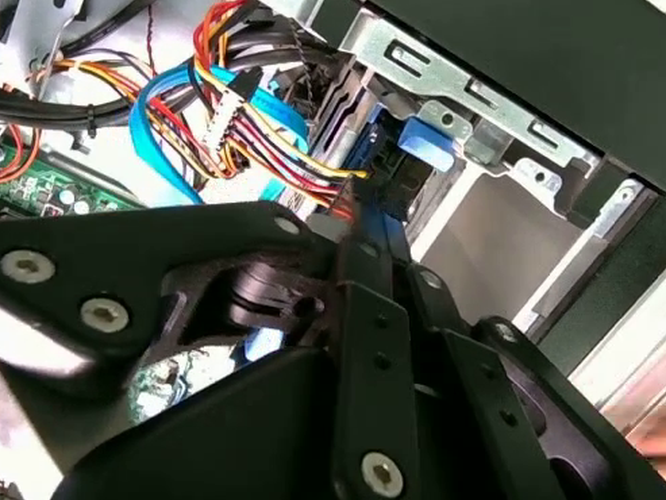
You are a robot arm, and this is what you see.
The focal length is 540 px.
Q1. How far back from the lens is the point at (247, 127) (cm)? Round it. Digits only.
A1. 15

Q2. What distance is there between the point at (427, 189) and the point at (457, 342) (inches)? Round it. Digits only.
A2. 3

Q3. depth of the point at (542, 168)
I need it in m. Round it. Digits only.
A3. 0.17

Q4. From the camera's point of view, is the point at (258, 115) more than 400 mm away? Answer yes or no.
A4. No

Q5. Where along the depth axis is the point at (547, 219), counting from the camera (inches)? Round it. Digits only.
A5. 8

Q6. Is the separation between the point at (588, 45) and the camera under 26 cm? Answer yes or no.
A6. Yes

